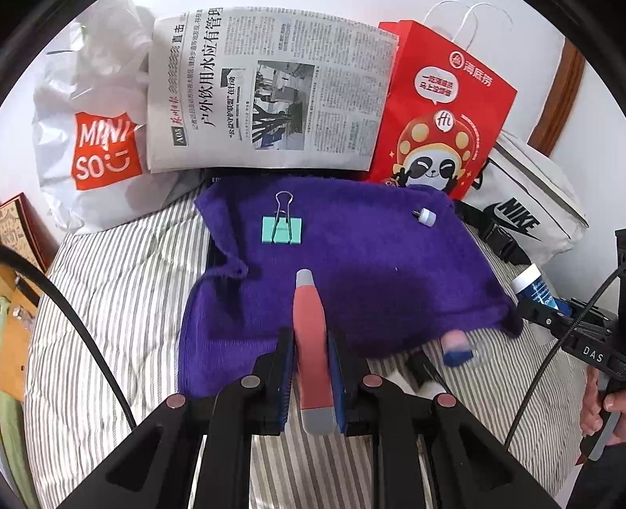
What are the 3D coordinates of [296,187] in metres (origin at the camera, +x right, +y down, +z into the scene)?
(-0.020, -0.082, 0.292)

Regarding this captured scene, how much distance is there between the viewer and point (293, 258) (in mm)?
248

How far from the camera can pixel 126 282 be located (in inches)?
7.75

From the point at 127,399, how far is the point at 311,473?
6.16 inches

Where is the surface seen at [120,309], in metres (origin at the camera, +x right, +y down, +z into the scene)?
(-0.186, 0.049, 0.177)

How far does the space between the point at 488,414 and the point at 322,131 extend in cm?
36.5

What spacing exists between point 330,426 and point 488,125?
0.44 m

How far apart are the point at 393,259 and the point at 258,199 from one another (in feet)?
0.57

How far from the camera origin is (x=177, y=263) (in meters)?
0.23

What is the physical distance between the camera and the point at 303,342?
11.2 cm

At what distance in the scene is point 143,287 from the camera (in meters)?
0.20

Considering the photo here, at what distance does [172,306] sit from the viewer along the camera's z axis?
19.4 centimetres

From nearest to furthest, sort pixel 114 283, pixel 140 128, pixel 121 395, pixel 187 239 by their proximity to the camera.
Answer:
pixel 121 395 < pixel 140 128 < pixel 114 283 < pixel 187 239

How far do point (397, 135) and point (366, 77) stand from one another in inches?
3.62

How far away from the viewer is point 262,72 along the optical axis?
198 millimetres

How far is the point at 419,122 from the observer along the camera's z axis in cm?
27.4

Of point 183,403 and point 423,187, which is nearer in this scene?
point 183,403

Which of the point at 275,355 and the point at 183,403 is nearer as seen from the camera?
the point at 183,403

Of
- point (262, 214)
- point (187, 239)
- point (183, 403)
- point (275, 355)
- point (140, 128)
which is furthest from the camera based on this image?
point (262, 214)

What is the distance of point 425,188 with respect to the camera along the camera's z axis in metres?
0.34

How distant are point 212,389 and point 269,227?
6.56 inches

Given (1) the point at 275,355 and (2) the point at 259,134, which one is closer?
(1) the point at 275,355

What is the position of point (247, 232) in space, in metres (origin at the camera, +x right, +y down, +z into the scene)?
(-0.071, -0.025, 0.259)
